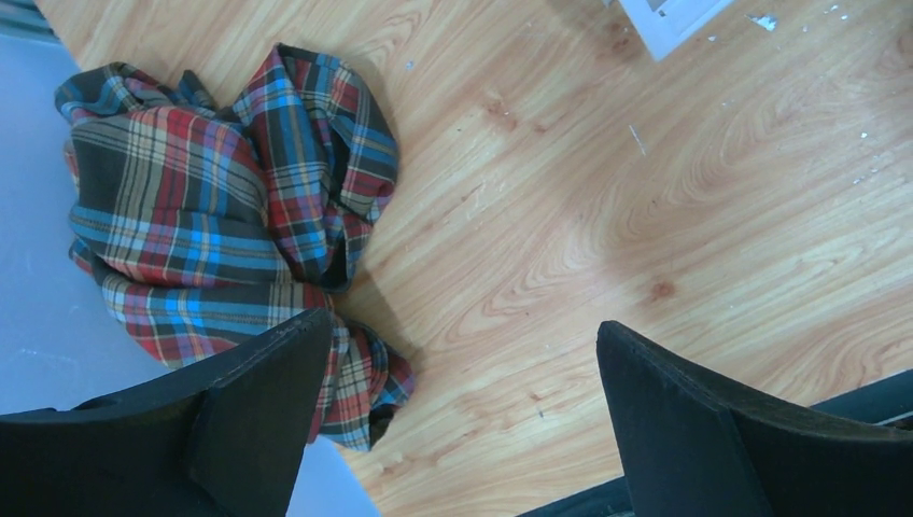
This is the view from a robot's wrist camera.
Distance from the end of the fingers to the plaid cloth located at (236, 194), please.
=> The plaid cloth located at (236, 194) is located 235 mm from the end effector's fingertips.
